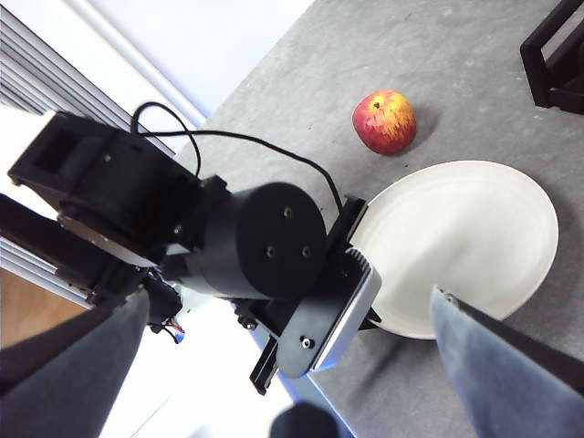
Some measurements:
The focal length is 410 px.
further back: the plate @ (465, 241) or the apple @ (383, 121) = The apple.
sensor-to-spot at (90, 209) distance = 20 centimeters.
the spot at (163, 364) depth estimate = 55 centimeters.
farther target (the spot at (421, 299), the spot at (320, 36)) = The spot at (320, 36).
closer: the spot at (492, 169) or the spot at (161, 224) = The spot at (161, 224).
the spot at (265, 98) distance to camera = 81 centimeters.
the spot at (161, 224) / the spot at (163, 364) distance = 40 centimeters.
